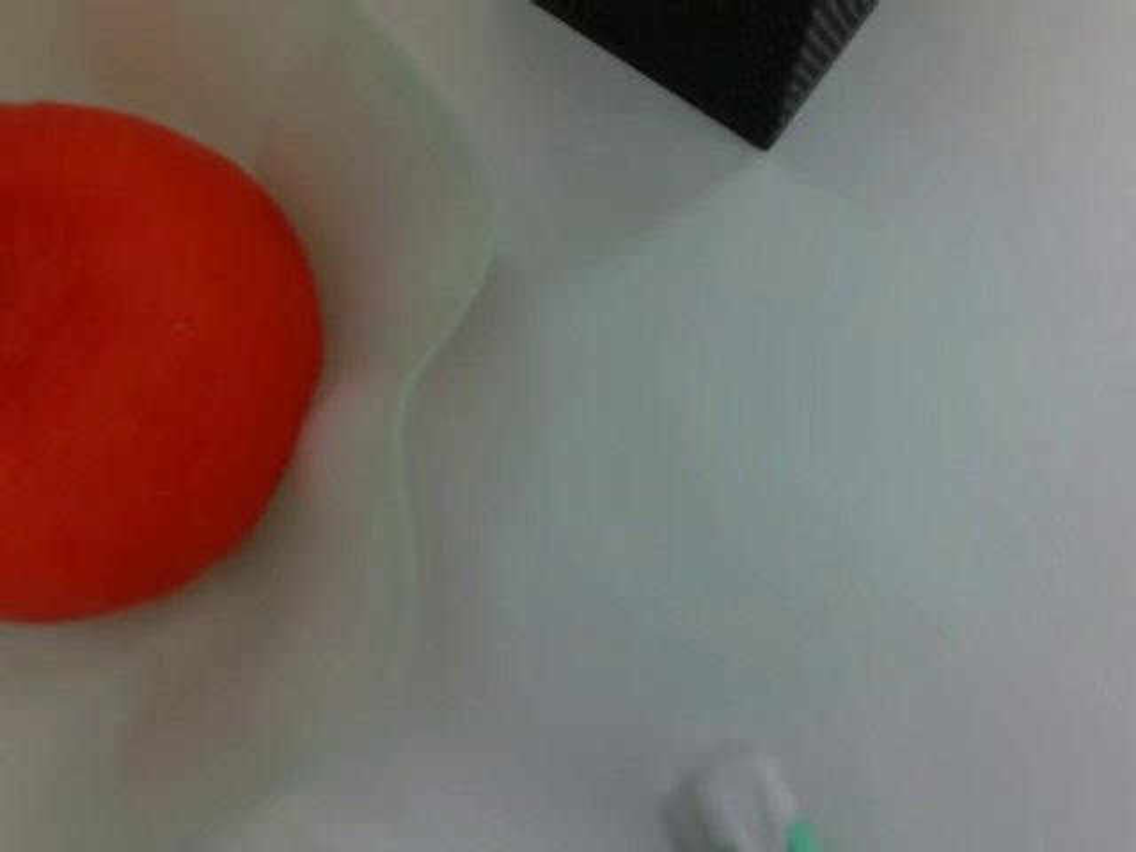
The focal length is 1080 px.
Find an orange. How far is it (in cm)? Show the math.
Location: (125, 355)
Opposite edges: (162, 126), (162, 595)
Apparent size = 595 - 126 = 469 px
True size ≈ 7.8 cm
Distance from the camera = focal length × true size / apparent size = 1080 × 7.8 / 469 = 18.0 cm
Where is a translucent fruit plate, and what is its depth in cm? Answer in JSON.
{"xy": [361, 409], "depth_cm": 16.1}
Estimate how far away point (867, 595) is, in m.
0.203
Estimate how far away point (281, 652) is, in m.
0.181
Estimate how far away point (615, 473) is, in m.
0.210
